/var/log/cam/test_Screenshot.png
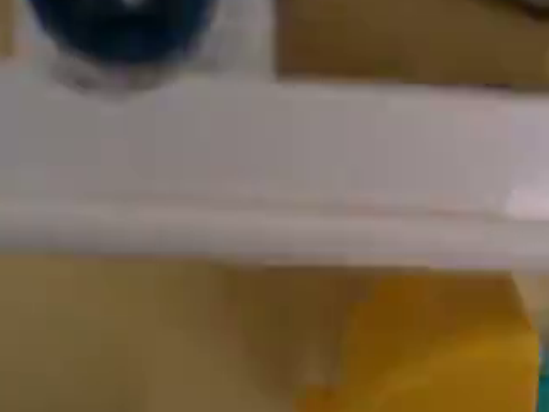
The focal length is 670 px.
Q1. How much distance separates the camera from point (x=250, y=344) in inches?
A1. Approx. 4.4 inches

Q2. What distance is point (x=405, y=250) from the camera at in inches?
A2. Approx. 2.4 inches

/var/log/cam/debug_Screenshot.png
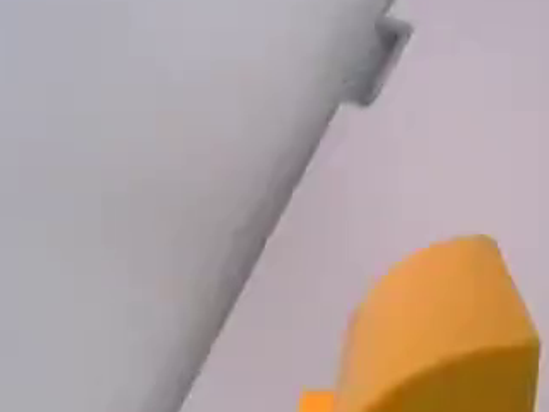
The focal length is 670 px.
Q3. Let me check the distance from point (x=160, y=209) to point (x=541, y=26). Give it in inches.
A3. Approx. 10.5 inches

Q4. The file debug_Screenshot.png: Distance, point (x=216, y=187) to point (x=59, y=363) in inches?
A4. Approx. 6.1 inches

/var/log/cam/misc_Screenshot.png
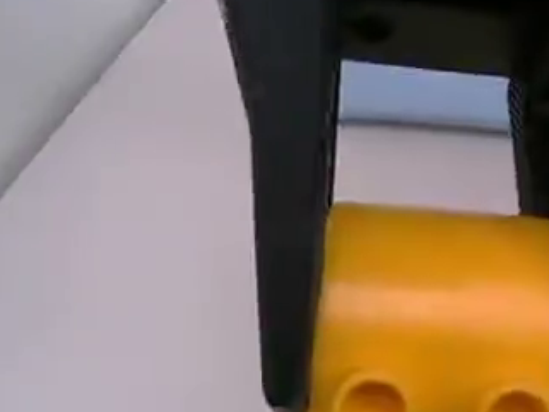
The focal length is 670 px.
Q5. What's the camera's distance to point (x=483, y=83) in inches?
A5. Approx. 20.5 inches

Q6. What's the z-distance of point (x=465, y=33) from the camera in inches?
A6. Approx. 4.8 inches

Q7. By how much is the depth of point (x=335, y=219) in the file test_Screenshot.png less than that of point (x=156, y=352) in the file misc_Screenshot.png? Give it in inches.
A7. 13.4 inches

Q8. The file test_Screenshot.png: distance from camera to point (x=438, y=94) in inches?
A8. Approx. 2.5 inches

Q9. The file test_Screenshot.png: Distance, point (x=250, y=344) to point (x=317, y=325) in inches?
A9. Approx. 0.5 inches

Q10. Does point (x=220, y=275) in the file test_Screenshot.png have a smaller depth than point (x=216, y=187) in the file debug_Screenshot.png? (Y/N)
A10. Y

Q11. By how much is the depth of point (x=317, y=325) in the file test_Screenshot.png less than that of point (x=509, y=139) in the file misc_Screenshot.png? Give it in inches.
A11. 14.4 inches

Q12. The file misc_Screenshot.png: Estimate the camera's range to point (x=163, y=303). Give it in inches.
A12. Approx. 16.9 inches

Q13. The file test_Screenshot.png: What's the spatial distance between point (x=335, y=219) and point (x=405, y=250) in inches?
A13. Approx. 0.3 inches

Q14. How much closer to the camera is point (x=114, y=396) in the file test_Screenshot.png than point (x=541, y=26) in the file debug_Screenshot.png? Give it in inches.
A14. 10.6 inches

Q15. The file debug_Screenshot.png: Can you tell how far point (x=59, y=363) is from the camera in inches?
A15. Approx. 18.0 inches

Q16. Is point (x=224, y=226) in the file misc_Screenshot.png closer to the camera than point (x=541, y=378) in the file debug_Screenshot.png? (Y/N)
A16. N

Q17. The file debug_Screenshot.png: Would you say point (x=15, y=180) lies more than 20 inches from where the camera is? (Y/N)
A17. N

